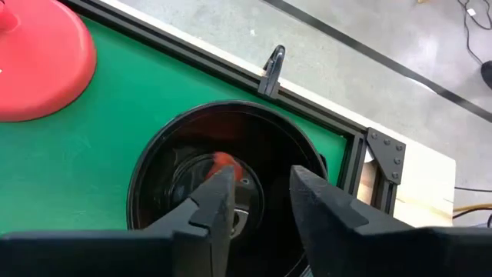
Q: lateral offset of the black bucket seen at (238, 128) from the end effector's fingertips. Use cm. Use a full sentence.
The left-right offset of the black bucket seen at (238, 128) with respect to the end effector is 1.6 centimetres left.
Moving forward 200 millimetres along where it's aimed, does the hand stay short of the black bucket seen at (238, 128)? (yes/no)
no
